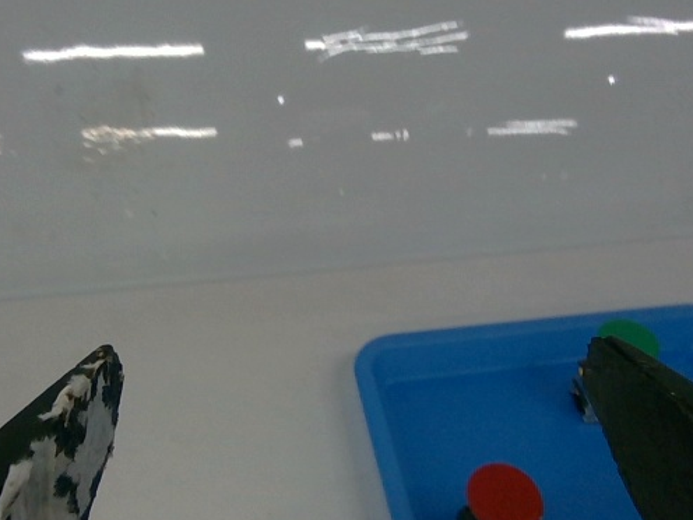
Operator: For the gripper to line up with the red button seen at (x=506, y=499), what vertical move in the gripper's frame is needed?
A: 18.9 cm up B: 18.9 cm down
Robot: B
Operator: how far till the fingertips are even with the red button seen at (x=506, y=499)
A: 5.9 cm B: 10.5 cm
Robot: B
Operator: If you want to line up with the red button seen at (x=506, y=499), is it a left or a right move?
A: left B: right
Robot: B
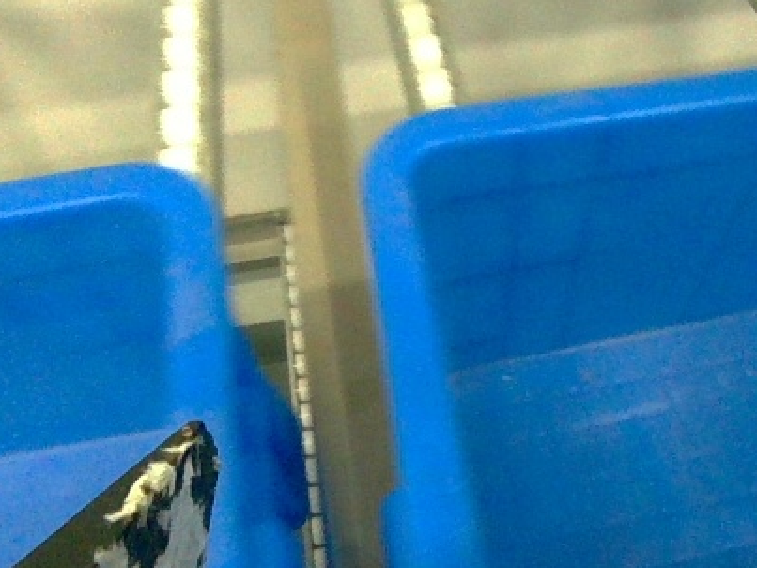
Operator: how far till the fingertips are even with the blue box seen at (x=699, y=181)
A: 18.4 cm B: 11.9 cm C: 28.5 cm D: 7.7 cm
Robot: A
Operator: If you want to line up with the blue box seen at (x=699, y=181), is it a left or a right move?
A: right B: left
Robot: A
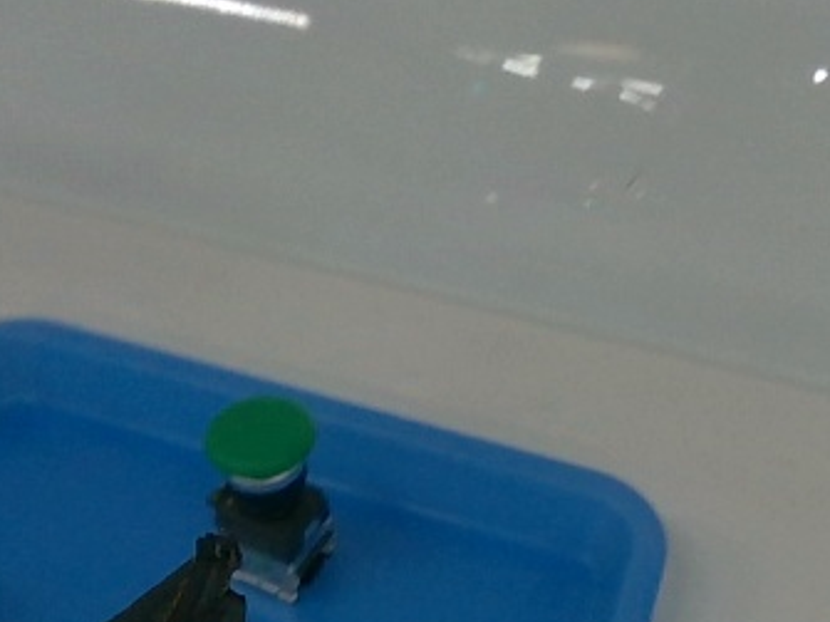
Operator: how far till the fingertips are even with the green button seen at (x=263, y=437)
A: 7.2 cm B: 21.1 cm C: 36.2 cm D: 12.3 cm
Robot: B
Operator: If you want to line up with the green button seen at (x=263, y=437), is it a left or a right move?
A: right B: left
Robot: B
